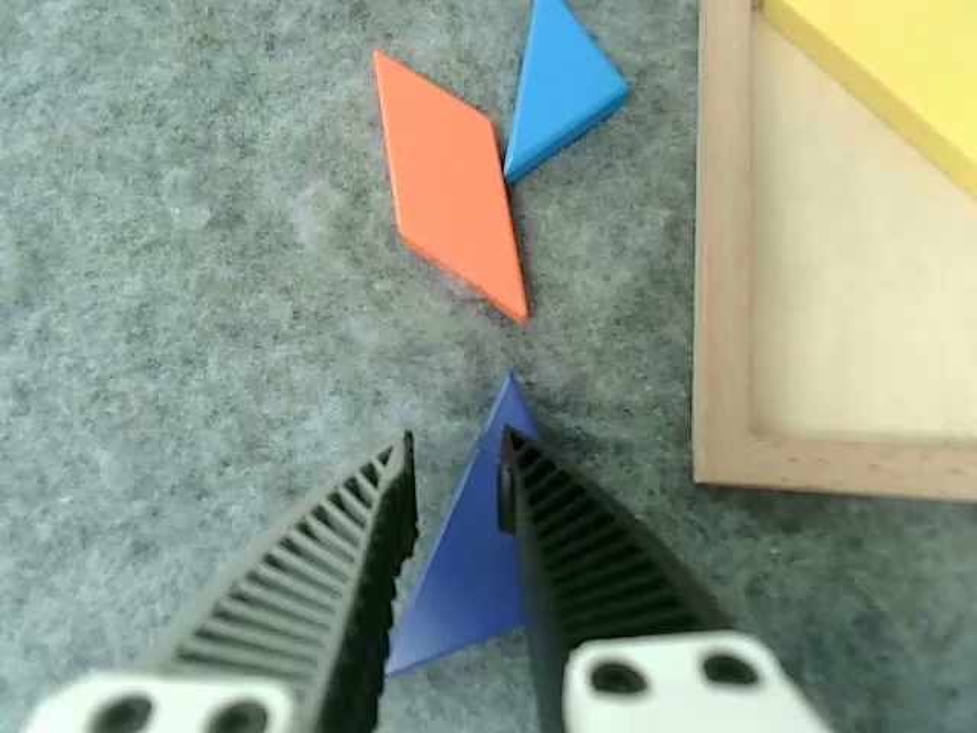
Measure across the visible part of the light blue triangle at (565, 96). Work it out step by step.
Physical size ≈ 2.3 cm
Edge pixels: (516, 87), (617, 107)
Apparent size = √((617 - 516)² + (107 - 87)²) = 103 px
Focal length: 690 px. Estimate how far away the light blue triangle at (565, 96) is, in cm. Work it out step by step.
Depth = focal length × physical size / apparent size = 690 × 2.3 / 103 = 15.4 cm
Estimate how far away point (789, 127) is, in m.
0.157
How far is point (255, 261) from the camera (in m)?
0.165
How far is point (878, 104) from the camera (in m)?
0.154
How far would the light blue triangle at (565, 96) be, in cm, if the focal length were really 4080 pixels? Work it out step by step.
Depth = focal length × physical size / apparent size = 4080 × 2.3 / 103 = 91.1 cm
